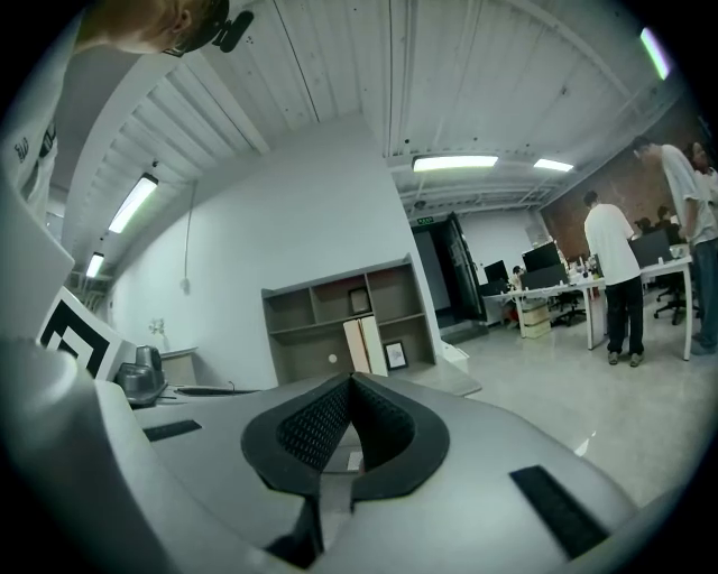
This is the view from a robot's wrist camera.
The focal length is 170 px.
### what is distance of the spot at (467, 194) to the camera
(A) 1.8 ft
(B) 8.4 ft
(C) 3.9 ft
(B) 8.4 ft

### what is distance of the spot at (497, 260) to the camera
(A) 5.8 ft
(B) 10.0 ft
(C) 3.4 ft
(B) 10.0 ft

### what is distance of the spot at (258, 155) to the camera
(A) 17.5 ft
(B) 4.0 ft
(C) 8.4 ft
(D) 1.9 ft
(B) 4.0 ft

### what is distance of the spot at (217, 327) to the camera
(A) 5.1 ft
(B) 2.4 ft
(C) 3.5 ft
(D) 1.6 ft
(C) 3.5 ft

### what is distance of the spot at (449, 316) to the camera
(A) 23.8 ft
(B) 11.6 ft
(B) 11.6 ft

